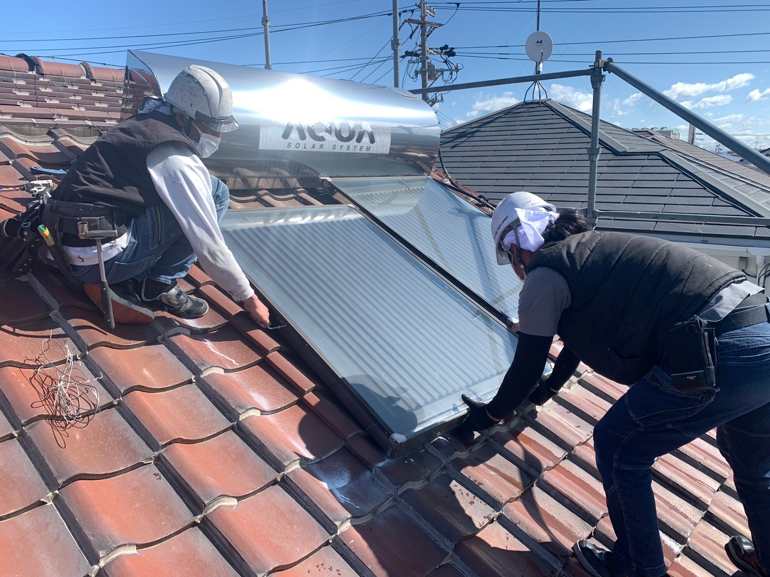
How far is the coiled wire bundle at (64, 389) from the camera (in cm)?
185.1
